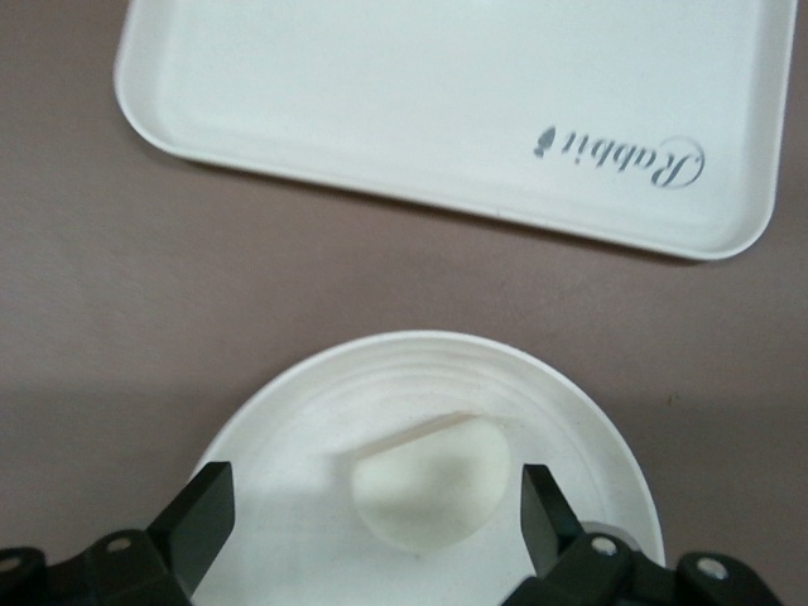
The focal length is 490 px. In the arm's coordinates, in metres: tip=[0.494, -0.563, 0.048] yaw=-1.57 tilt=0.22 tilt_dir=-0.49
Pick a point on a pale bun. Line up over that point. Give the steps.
Pale bun: pixel (429, 487)
Where the gripper would land: (375, 478)
Offset right in the picture ≈ 0.020 m
Offset up in the picture ≈ -0.005 m
Picture right, in the arm's axes = (cos(yaw), sin(yaw)) = (cos(-1.57), sin(-1.57)) = (0.001, -1.000)
Picture up, in the arm's axes = (-sin(yaw), cos(yaw)) = (1.000, 0.001)
Move = offset right × picture right + offset up × picture up = 0.020 × (0.001, -1.000) + (-0.005) × (1.000, 0.001) = (-0.005, -0.020) m
New position = tip + move = (0.494, -0.563) + (-0.005, -0.020) = (0.489, -0.583) m
Distance to move = √((-0.005)² + (-0.020)²) = 0.021 m
Lined up to begin with (within 0.02 m)? 0.021 ≥ 0.02, so no
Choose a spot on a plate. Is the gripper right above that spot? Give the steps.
Plate: pixel (279, 443)
Where the gripper would land: (375, 478)
Offset right in the picture ≈ -0.040 m
Offset up in the picture ≈ 0.010 m
Picture right, in the arm's axes = (cos(yaw), sin(yaw)) = (cos(-1.57), sin(-1.57)) = (0.001, -1.000)
Picture up, in the arm's axes = (-sin(yaw), cos(yaw)) = (1.000, 0.001)
Move = offset right × picture right + offset up × picture up = -0.040 × (0.001, -1.000) + 0.010 × (1.000, 0.001) = (0.010, 0.040) m
New position = tip + move = (0.494, -0.563) + (0.010, 0.040) = (0.504, -0.523) m
Distance to move = √(0.010² + 0.040²) = 0.041 m
Lined up (within 0.02 m)? 0.041 ≥ 0.02, so no
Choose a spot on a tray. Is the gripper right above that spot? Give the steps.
Tray: pixel (380, 102)
Where the gripper would land: (375, 478)
Offset right in the picture ≈ 0.005 m
Offset up in the picture ≈ 0.164 m
Picture right, in the arm's axes = (cos(yaw), sin(yaw)) = (cos(-1.57), sin(-1.57)) = (0.001, -1.000)
Picture up, in the arm's axes = (-sin(yaw), cos(yaw)) = (1.000, 0.001)
Move = offset right × picture right + offset up × picture up = 0.005 × (0.001, -1.000) + 0.164 × (1.000, 0.001) = (0.164, -0.005) m
New position = tip + move = (0.494, -0.563) + (0.164, -0.005) = (0.658, -0.568) m
Distance to move = √(0.164² + (-0.005)²) = 0.164 m
Lined up (within 0.02 m)? 0.164 ≥ 0.02, so no
